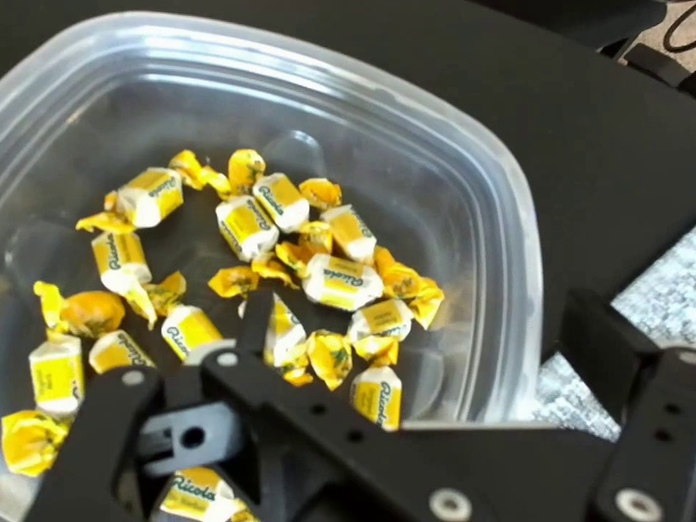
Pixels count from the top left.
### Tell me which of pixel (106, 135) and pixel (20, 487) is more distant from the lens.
Pixel (106, 135).

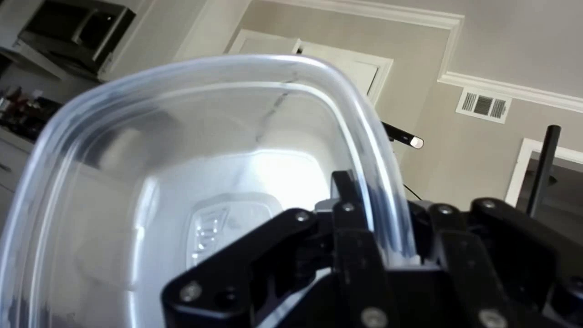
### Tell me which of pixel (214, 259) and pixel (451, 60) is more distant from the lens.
Pixel (451, 60).

